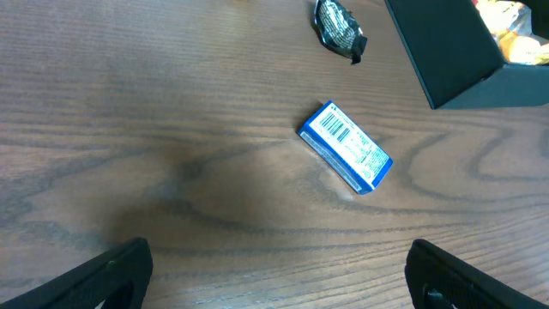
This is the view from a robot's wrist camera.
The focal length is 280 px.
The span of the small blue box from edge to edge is 0.039 meters.
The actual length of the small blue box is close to 0.075 meters.
